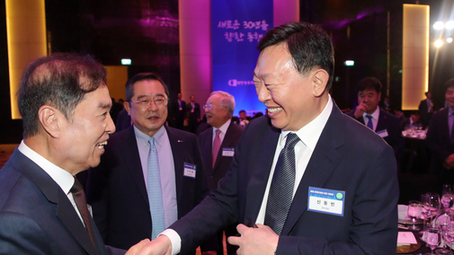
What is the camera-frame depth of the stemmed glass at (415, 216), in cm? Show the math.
Edge pixels: (414, 200), (414, 229)
True size across the view ≈ 21.1 cm
Apparent size = 229 - 200 = 29 px
Focal length ≈ 330 px
Distance from the camera = focal length * true size / apparent size = 330 * 21.1 / 29 = 240.1 cm
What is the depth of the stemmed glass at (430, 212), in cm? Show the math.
Edge pixels: (424, 193), (425, 229)
True size across the view ≈ 25.5 cm
Apparent size = sqrt((425 - 424)^2 + (229 - 193)^2) = 36 px
Distance from the camera = focal length * true size / apparent size = 330 * 25.5 / 36 = 233.8 cm
